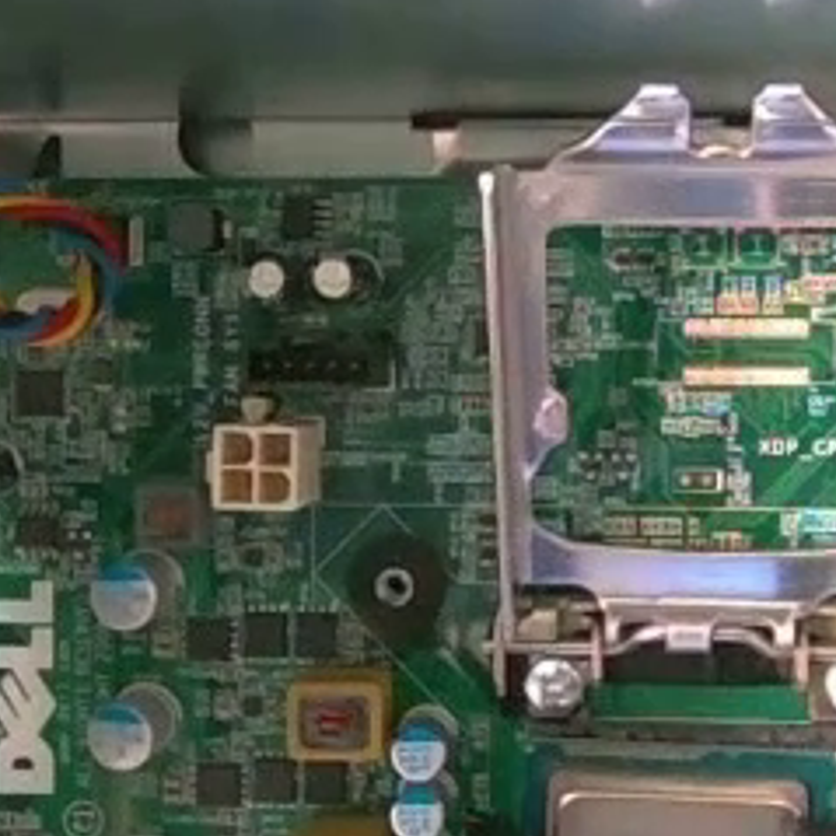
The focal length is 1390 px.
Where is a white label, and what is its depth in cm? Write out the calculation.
Position in the image: (19, 697)
Edges: (22, 599), (22, 792)
Size in pixels = 792 - 599 = 193 px
Physical size ≈ 2.4 cm
Distance = focal length × physical size / size in pixels = 1390 × 2.4 / 193 = 17.3 cm
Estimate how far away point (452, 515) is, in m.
0.167
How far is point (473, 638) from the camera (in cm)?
16.7
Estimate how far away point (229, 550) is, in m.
0.168
